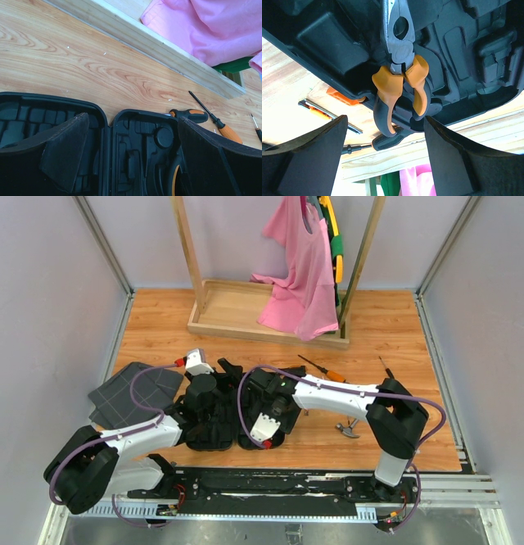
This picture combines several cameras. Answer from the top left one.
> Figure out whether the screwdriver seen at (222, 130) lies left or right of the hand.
Right.
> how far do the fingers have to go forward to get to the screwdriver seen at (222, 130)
11.5 cm.
